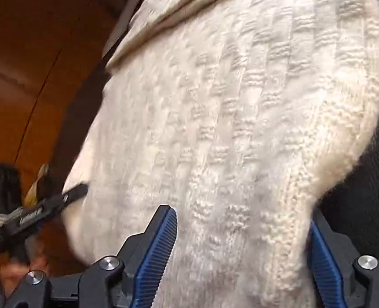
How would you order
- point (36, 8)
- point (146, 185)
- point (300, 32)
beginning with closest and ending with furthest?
point (300, 32), point (146, 185), point (36, 8)

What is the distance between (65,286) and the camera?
0.251 feet

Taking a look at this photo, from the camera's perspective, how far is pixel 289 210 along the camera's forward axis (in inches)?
4.07

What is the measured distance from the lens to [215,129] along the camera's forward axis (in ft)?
0.595

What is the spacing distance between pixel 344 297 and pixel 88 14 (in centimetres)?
183.8

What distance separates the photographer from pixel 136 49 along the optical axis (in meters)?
0.424

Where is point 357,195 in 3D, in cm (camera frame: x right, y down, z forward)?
(7.2, 1.9, 10.0)

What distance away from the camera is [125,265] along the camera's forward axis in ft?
0.281

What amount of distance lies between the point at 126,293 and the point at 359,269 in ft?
0.239

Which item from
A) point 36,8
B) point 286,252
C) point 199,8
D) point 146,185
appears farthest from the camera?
point 36,8

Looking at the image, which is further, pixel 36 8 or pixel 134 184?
pixel 36 8

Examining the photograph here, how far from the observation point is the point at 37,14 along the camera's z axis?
1.270 meters

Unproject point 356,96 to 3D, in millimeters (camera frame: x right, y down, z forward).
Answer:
(75, -26, 103)

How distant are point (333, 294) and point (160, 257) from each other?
0.213 ft

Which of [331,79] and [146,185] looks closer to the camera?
[331,79]

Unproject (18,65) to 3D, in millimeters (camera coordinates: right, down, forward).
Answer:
(-952, -453, 1203)

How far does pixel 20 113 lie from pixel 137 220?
130.6 cm

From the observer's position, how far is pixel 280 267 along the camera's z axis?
0.097 meters

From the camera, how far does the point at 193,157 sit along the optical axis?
19.2 cm

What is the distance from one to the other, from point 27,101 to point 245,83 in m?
1.403

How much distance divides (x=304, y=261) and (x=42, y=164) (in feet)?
4.525

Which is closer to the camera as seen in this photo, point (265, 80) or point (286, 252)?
point (286, 252)

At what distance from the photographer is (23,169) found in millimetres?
1166
